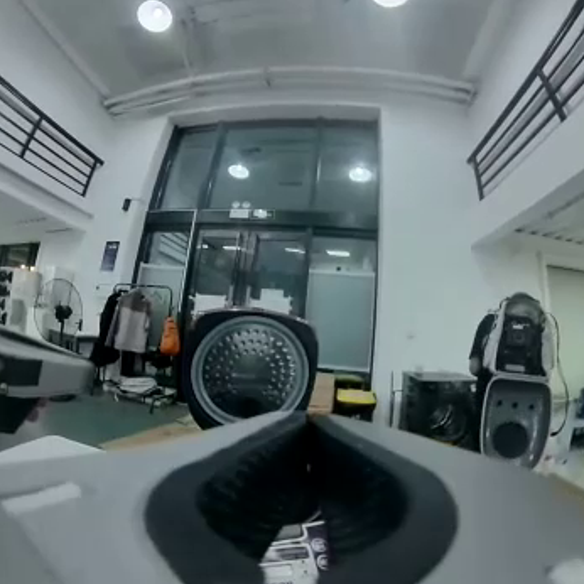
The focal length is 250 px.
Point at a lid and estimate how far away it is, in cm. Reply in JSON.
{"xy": [250, 368], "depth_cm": 47.9}
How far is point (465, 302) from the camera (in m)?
2.732
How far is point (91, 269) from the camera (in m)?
3.097
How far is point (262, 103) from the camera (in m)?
3.333
